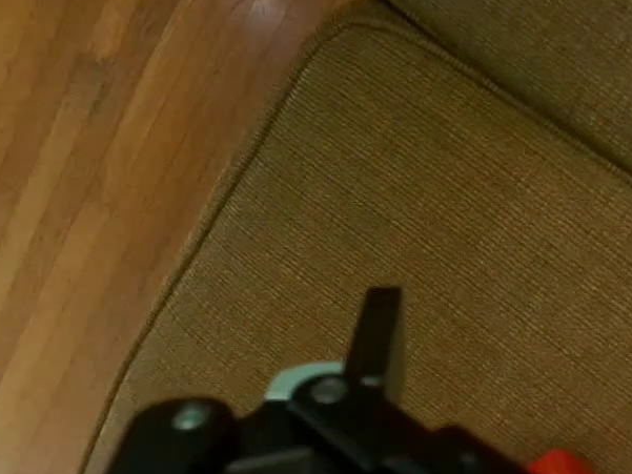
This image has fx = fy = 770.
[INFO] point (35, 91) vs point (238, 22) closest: Point (238, 22).
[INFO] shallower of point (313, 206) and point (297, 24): Point (313, 206).
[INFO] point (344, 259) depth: 56.6 cm.
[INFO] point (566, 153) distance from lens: 48.1 cm.
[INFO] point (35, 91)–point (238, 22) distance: 39.4 cm.
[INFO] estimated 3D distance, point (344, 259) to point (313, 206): 4.4 cm.
